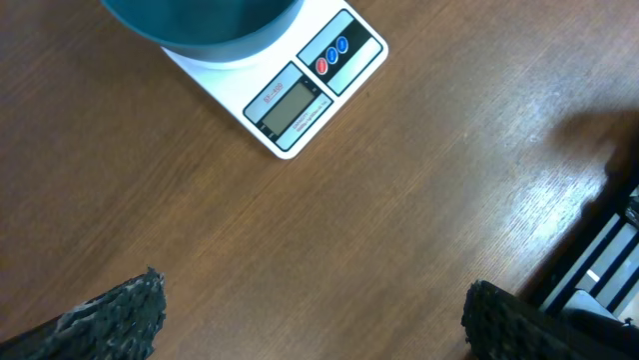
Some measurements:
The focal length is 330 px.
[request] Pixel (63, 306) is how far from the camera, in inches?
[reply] 11.8 inches from the camera.
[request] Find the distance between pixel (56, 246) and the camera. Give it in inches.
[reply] 12.0 inches from the camera.
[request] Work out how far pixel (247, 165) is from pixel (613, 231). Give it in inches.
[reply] Around 13.9 inches.
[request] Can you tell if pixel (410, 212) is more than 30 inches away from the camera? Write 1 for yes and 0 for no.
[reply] 0
